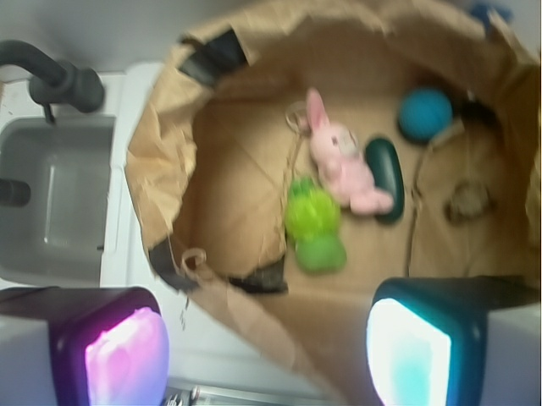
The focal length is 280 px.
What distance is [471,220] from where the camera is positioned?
0.722ft

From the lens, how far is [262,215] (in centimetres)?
24.0

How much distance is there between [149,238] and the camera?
13.4cm

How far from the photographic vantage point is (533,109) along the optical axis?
14.4cm

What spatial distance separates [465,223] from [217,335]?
23.0cm

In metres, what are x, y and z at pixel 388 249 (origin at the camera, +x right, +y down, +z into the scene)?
(0.108, 0.035, 0.228)

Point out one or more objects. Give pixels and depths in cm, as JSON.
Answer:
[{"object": "white worktop", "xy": [127, 102], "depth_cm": 26.5}, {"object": "pink plush bunny", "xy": [343, 161], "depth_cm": 20.2}, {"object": "blue ball", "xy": [423, 115], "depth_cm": 20.8}, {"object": "green animal", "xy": [314, 231], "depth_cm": 20.3}, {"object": "round brown paper basin", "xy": [162, 169], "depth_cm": 15.1}, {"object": "grey sink", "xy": [51, 204], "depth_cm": 34.5}]

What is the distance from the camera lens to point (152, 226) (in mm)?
134

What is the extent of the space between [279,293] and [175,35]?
0.238m

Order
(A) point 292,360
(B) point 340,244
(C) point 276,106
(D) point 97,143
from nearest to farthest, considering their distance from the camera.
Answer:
(A) point 292,360 → (B) point 340,244 → (C) point 276,106 → (D) point 97,143

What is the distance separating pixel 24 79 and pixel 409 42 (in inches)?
15.81

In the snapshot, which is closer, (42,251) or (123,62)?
(123,62)

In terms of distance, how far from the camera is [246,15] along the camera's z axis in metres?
0.150

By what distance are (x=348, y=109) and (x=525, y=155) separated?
133mm

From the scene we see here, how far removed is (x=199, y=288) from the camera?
0.124 metres

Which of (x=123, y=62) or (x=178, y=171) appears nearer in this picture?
(x=178, y=171)

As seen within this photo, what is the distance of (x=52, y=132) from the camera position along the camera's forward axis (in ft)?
0.994

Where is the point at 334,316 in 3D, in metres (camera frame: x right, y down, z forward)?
(0.062, 0.089, 0.225)
